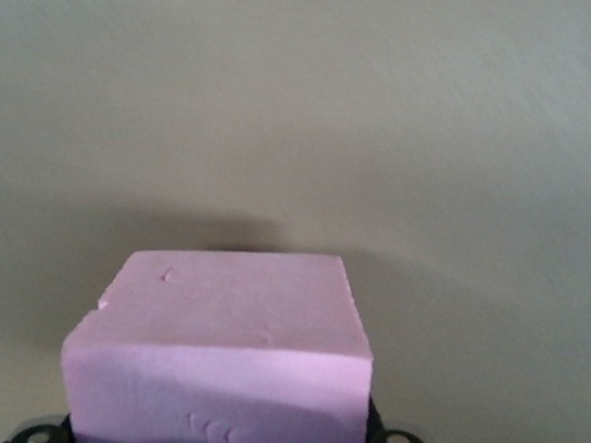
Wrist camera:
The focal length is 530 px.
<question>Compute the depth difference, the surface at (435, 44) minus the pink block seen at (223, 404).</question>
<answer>6.7 cm.</answer>
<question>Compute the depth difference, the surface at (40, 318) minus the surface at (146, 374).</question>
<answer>9.4 cm.</answer>
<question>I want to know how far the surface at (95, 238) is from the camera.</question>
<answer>19.0 cm.</answer>
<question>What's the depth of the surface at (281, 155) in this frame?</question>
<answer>18.3 cm.</answer>
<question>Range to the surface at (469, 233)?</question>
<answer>19.3 cm.</answer>
